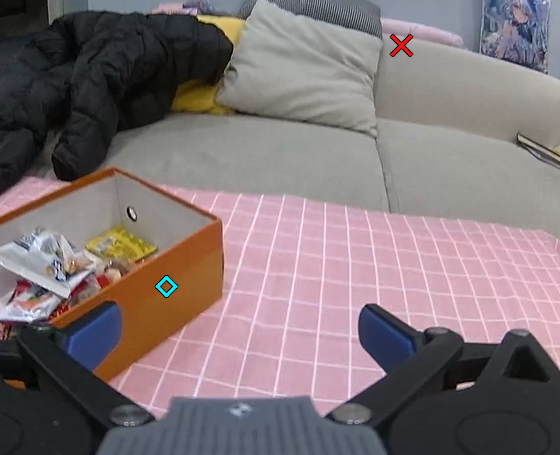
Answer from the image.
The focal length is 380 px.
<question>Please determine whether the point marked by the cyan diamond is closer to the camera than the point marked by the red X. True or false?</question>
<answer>true</answer>
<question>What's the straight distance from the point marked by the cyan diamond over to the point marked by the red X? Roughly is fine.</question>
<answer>approximately 119 centimeters</answer>
